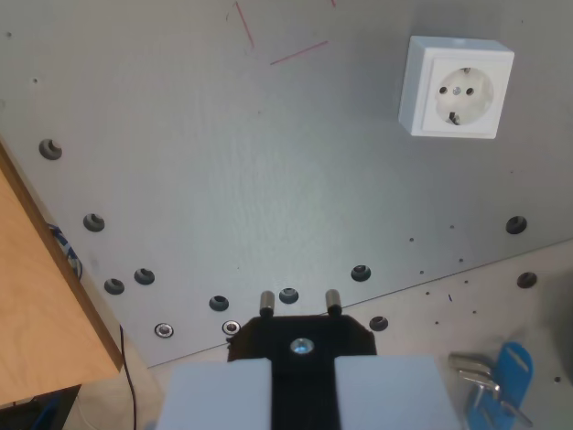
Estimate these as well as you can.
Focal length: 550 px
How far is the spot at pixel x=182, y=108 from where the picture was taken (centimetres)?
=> 43.7 centimetres
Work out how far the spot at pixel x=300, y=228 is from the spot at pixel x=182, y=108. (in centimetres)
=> 14.2 centimetres
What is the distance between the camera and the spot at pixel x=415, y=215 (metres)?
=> 0.480 metres
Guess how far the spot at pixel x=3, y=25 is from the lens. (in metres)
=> 0.412 metres
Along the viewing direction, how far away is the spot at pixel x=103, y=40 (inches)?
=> 16.4 inches
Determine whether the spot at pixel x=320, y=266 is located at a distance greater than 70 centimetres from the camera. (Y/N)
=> N
